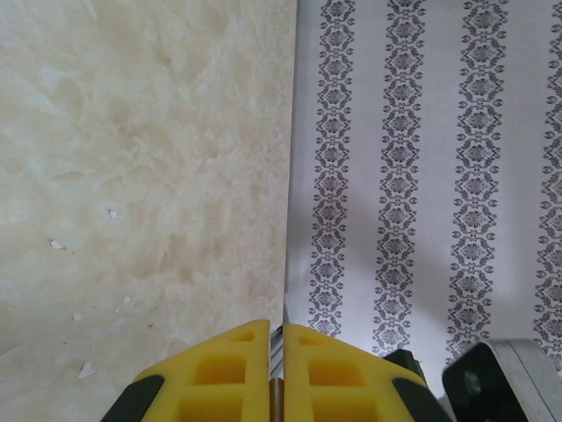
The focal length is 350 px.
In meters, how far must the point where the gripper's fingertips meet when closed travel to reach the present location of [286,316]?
0.663

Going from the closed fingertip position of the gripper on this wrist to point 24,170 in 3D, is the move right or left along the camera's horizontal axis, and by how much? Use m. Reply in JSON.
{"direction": "left", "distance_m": 0.149}

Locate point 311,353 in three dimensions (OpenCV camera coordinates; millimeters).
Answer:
(8, 30, 74)

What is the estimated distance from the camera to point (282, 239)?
655 mm

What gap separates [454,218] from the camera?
0.637 metres

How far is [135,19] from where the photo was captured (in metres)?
0.279

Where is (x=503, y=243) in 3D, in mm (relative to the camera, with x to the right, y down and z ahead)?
(407, 52, 610)

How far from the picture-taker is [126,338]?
0.935 ft

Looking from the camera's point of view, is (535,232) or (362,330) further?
(362,330)

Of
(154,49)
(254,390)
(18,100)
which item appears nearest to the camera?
(254,390)

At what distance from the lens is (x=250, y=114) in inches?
19.63

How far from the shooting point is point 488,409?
13.4 centimetres

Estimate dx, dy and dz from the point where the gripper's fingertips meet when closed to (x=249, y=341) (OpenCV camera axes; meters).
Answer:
(-0.007, -0.005, -0.013)

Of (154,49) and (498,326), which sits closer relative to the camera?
(154,49)

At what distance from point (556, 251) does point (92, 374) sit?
701 millimetres

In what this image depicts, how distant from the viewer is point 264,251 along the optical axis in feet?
1.878

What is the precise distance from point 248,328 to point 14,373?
0.651 feet

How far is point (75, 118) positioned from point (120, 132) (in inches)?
1.58

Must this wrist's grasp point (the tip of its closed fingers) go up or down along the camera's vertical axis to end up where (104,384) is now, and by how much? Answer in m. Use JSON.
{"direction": "down", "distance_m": 0.098}

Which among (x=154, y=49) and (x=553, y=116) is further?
(x=553, y=116)

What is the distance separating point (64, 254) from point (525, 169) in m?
0.694

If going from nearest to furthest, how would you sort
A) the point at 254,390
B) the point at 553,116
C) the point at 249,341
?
the point at 254,390
the point at 249,341
the point at 553,116

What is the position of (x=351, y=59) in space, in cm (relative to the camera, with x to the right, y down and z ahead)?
(15.6, -31.4, 69.9)

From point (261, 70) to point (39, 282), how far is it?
427 millimetres

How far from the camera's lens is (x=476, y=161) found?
62.3 centimetres

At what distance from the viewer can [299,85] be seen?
0.729 metres

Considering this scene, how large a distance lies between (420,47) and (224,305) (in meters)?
0.591
